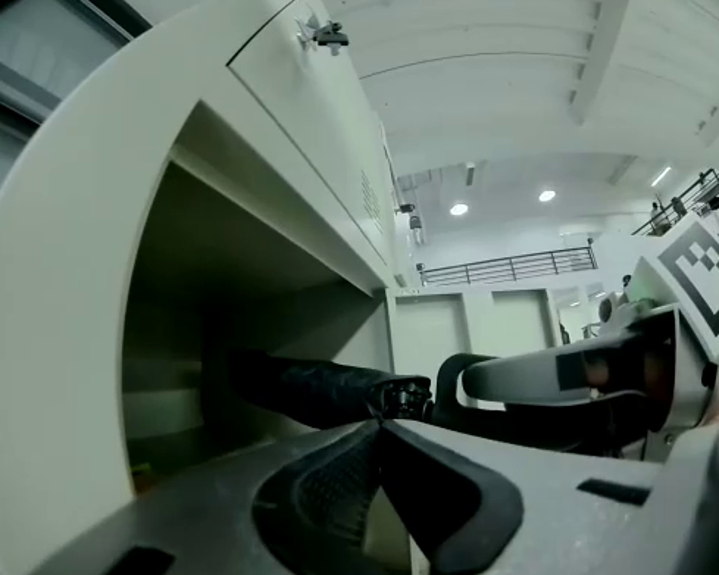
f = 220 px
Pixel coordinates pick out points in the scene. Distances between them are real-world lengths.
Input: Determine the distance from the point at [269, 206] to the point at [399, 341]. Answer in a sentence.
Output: The distance of the point at [269, 206] from the point at [399, 341] is about 211 millimetres.
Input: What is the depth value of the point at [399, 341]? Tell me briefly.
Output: The scene depth at the point at [399, 341] is 264 millimetres.
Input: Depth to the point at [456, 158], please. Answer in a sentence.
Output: The point at [456, 158] lies at roughly 1499 millimetres from the camera.
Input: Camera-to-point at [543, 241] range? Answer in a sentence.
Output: Looking through the camera, the point at [543, 241] is about 5117 millimetres away.
